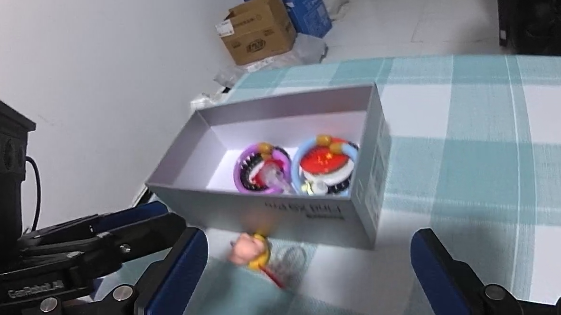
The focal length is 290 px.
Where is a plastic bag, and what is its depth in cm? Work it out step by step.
Location: (311, 49)
Opposite edges: (216, 75), (325, 43)
Size in the image = sqrt((325 - 216)^2 + (75 - 43)^2) = 114 px
Real size: about 49.2 cm
Depth = focal length * real size / size in the image = 290 * 49.2 / 114 = 125.2 cm
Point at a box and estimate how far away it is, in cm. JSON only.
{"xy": [189, 156], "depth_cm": 26.8}
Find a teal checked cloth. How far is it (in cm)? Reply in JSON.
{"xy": [498, 161], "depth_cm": 18.5}
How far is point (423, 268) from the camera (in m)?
0.093
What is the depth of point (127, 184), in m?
0.921
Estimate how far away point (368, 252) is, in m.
0.183
